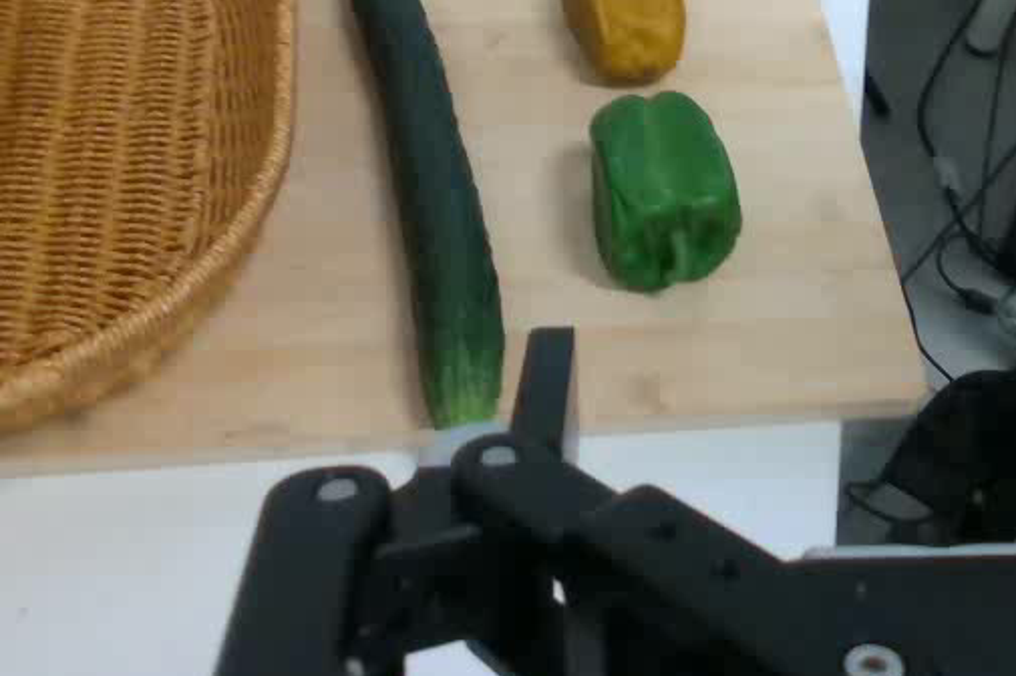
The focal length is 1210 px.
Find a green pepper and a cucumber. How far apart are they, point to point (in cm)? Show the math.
Green pepper: at (668, 212), depth ≈ 54.1 cm
Cucumber: at (439, 212), depth ≈ 54.9 cm
Difference in the image plane ≈ 10.3 cm
Depth difference = 54.9 − 54.1 = 0.8 cm
Straight-line distance = √(difference in the image plane² + depth difference²) = √(10.3² + 0.8²) = 10.3 cm
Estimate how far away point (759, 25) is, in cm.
69.5
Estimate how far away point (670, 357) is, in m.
0.565
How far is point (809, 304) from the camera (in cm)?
59.2
